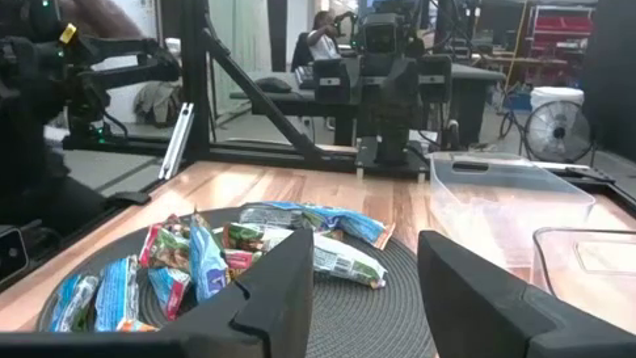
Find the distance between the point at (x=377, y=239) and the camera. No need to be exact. Approximately 51 cm.
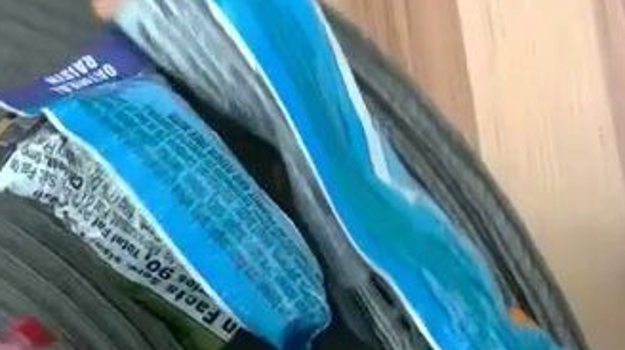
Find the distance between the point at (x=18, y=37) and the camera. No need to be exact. Approximately 13 cm.
